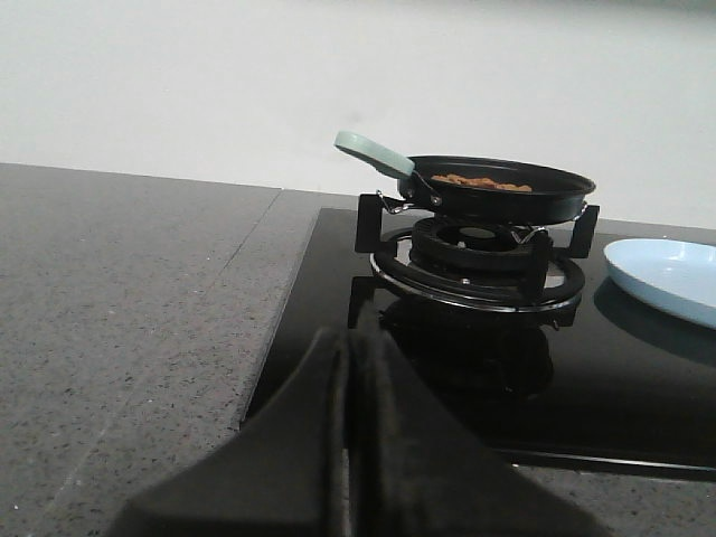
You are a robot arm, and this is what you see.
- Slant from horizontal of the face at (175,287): 0 deg
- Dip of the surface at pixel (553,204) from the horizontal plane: 80 deg
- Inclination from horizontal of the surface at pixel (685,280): 4 deg
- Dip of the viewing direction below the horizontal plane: 21 deg
